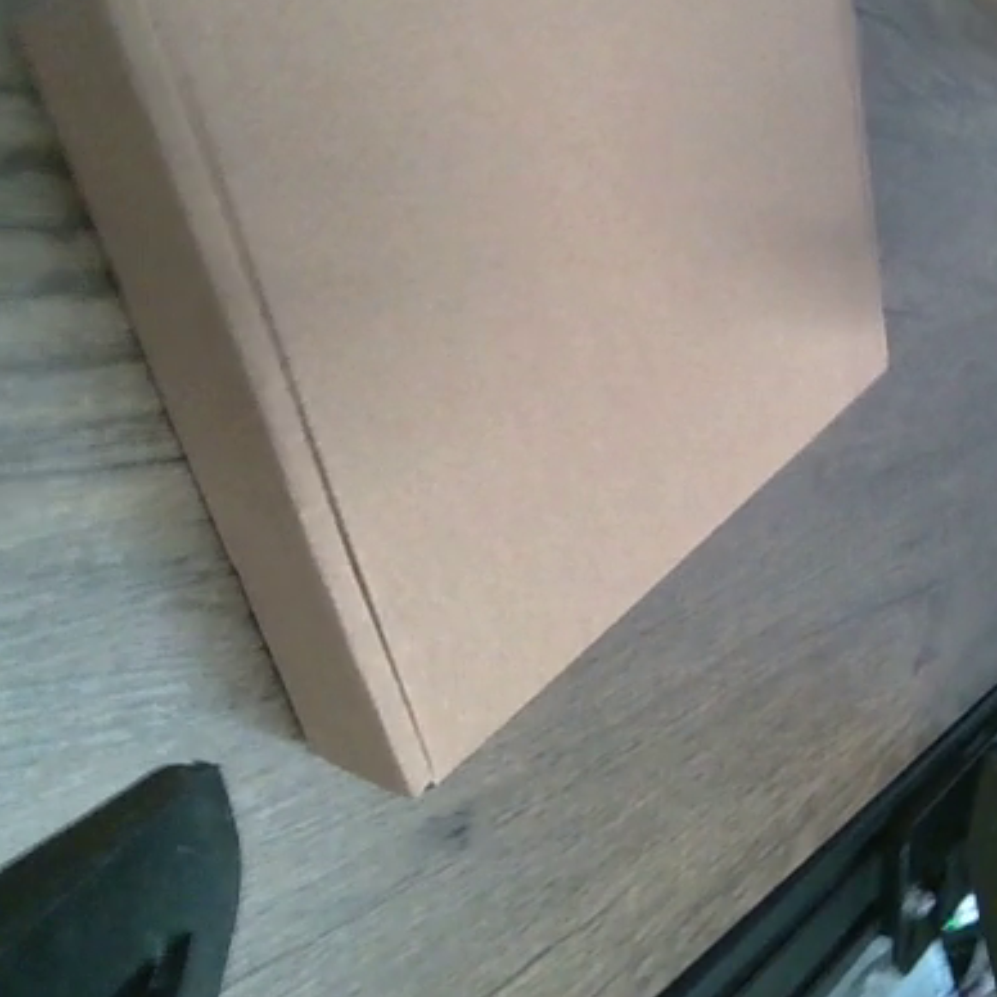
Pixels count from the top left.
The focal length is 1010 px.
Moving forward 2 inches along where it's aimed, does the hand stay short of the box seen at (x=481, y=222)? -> yes
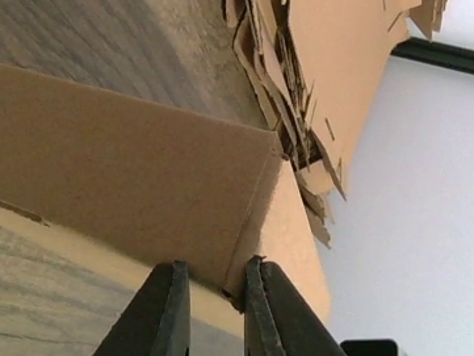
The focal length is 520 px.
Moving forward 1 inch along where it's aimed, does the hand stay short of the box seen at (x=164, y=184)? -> no
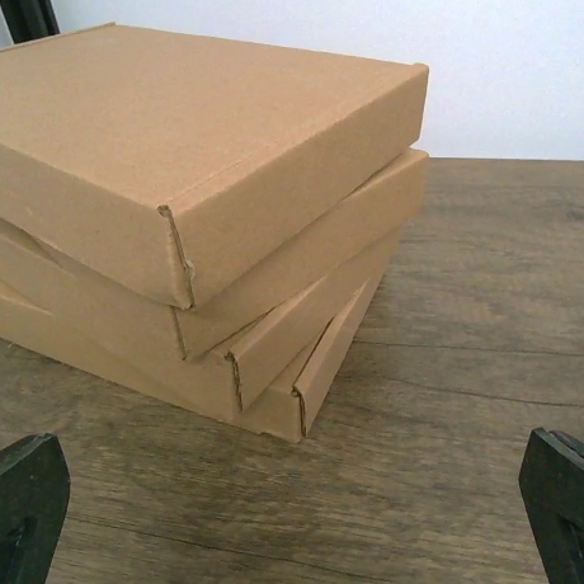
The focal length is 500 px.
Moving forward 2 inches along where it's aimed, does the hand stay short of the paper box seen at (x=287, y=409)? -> yes
